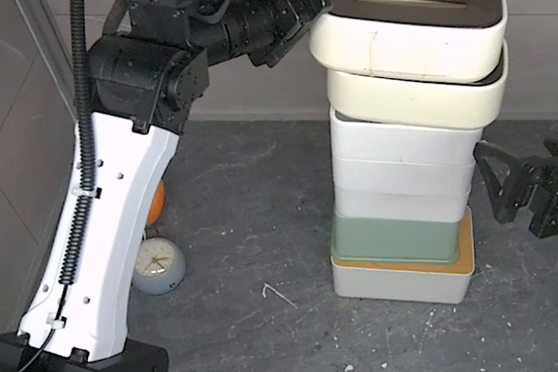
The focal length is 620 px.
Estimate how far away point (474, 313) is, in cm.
96.7
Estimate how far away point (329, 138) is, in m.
0.74
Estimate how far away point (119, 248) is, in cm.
46.2
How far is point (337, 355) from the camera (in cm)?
92.2
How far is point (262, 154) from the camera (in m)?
1.18
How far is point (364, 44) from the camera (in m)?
0.61
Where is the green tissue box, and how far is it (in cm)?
(354, 238), 90.2 cm
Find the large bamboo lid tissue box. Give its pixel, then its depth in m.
(413, 282), 0.962 m
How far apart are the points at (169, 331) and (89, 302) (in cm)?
53.3
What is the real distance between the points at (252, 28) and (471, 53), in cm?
21.7
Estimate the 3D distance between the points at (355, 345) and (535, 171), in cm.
52.1
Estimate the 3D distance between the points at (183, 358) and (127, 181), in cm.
54.9
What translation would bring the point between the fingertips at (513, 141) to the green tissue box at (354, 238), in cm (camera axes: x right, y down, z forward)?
-15.6, 12.7, 29.7
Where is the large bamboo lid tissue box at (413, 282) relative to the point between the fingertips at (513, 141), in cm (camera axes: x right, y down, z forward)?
-6.4, 20.2, 35.7
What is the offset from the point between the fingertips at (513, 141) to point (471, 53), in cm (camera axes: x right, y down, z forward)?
-3.9, -8.9, 1.2
